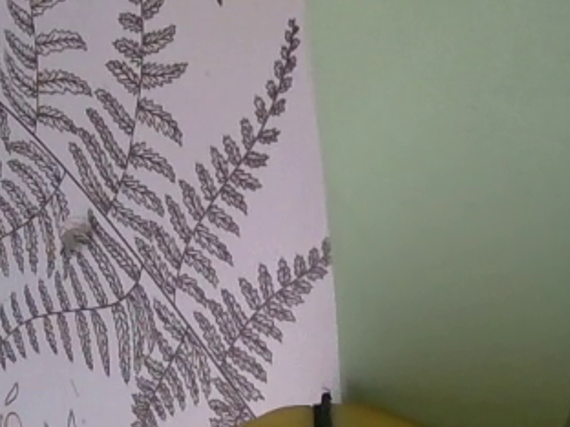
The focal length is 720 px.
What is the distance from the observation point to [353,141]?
0.294 ft

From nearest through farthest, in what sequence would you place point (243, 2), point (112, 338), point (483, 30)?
point (483, 30) → point (243, 2) → point (112, 338)

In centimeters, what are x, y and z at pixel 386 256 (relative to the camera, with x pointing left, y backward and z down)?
(-1.3, -8.9, 0.5)

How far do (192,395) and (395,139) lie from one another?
55 mm

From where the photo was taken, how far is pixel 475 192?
0.080 metres

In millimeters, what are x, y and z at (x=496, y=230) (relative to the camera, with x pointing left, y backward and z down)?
(-24, -79, 2)

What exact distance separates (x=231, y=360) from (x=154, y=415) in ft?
0.071

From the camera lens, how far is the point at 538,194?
7.6 centimetres

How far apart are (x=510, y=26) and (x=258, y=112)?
0.128 feet

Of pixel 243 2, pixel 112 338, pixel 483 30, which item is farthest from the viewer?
pixel 112 338

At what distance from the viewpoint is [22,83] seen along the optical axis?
13.6 cm

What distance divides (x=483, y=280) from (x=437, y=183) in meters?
0.012

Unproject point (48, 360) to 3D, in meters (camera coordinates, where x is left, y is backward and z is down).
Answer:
(0.045, -0.139, 0.028)

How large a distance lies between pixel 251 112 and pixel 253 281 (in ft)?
0.080

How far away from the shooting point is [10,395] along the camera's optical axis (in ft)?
0.485

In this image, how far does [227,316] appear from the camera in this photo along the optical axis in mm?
108

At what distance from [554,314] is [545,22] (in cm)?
3.1

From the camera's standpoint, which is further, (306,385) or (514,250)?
(306,385)

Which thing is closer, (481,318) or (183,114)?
(481,318)

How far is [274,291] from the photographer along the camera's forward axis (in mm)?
102

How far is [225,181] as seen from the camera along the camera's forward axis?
106 mm

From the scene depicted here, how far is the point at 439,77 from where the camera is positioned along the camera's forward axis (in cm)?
8.1

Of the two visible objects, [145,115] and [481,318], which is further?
[145,115]
